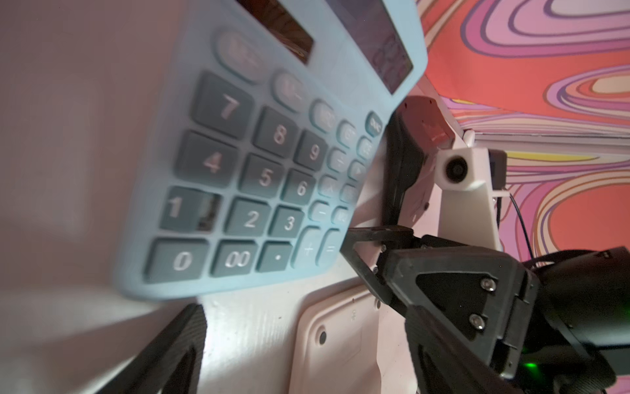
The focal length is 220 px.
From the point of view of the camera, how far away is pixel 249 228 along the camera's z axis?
0.093 m

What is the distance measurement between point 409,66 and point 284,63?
8.3 cm

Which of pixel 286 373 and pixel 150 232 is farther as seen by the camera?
pixel 286 373

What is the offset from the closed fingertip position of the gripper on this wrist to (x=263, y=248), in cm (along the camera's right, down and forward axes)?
(-2.5, -2.7, 0.7)

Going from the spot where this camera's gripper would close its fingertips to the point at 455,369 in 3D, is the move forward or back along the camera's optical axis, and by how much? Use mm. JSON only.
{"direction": "back", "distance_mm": 30}

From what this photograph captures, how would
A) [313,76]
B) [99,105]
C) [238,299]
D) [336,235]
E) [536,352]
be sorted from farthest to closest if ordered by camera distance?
[536,352]
[336,235]
[238,299]
[313,76]
[99,105]

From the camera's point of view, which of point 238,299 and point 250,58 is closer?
point 250,58

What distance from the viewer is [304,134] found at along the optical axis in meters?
0.098

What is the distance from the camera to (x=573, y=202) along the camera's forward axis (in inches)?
18.54

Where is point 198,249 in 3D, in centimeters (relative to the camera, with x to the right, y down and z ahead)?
(-4.4, 1.9, 8.1)

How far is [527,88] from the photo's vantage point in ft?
0.996

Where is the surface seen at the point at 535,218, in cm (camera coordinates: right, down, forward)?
(50.6, 5.3, 50.7)

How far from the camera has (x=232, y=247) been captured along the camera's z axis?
0.296 ft

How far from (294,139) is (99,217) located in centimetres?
7.1

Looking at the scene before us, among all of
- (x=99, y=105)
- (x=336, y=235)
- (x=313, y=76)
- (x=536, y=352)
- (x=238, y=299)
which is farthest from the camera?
(x=536, y=352)

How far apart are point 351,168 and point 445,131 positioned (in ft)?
0.563

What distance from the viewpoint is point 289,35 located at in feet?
0.263

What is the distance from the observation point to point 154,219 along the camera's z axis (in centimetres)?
7.1

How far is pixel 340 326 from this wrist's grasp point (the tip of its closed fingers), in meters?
0.098

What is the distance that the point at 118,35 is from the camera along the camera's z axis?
0.219ft

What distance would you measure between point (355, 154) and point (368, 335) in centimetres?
17.3

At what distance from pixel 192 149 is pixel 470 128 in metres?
0.623

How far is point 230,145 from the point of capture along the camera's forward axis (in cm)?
7.8

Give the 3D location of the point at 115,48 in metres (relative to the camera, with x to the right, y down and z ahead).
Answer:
(-0.061, -0.041, 0.067)

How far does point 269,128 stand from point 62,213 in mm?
67

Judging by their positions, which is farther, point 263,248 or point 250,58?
point 263,248

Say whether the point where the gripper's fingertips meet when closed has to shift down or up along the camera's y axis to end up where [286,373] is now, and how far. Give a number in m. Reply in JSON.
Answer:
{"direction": "down", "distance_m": 0.069}
